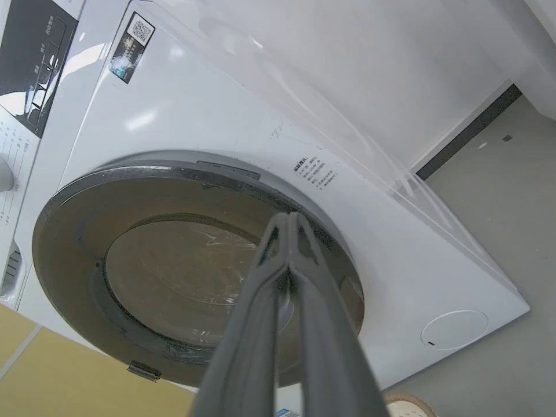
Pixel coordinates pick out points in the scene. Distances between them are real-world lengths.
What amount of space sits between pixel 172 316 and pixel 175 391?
75.6cm

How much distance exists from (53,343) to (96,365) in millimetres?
161

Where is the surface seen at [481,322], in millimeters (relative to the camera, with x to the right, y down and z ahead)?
(342, 192, 466)

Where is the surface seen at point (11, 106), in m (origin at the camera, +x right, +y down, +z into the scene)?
(-0.318, -0.122, 0.333)

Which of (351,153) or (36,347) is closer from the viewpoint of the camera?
(351,153)

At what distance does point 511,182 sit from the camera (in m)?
0.634

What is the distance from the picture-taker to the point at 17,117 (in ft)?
1.110

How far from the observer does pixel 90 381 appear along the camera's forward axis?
960mm

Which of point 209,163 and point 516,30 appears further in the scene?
point 516,30

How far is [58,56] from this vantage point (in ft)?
0.960

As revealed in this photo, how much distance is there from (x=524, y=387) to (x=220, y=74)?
2.044ft

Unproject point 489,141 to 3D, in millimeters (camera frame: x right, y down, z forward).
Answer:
(577, -184, 754)

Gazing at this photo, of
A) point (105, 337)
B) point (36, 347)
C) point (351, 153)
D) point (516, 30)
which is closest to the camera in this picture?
point (351, 153)

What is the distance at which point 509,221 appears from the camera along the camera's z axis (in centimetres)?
58.9

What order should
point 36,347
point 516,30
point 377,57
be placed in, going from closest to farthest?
1. point 516,30
2. point 377,57
3. point 36,347

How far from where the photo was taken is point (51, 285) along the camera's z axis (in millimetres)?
429

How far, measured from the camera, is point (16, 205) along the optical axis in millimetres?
410

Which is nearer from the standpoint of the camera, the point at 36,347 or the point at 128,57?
the point at 128,57

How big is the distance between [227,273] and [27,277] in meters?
0.342

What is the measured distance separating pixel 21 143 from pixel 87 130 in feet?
0.343

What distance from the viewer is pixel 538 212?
0.548 m

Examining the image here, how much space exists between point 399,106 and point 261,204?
64.3 centimetres

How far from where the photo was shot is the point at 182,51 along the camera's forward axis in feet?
0.914
